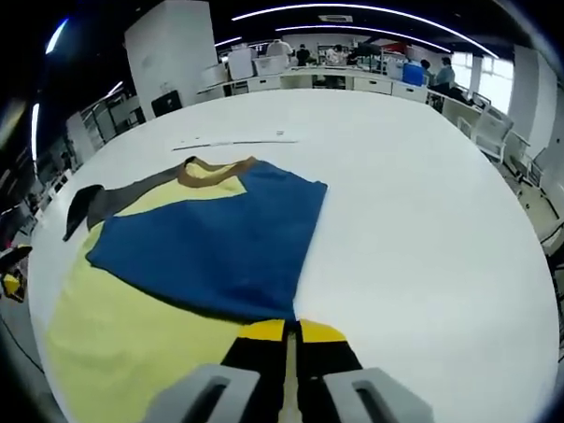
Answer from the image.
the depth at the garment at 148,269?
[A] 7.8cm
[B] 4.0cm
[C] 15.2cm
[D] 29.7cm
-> C
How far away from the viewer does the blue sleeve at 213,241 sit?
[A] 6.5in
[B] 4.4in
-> A
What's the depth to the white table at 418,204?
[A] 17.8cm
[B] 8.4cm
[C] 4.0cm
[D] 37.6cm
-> A
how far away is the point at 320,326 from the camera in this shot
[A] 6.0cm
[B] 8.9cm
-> B
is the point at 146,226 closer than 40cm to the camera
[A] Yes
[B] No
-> A
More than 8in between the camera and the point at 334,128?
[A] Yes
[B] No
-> A
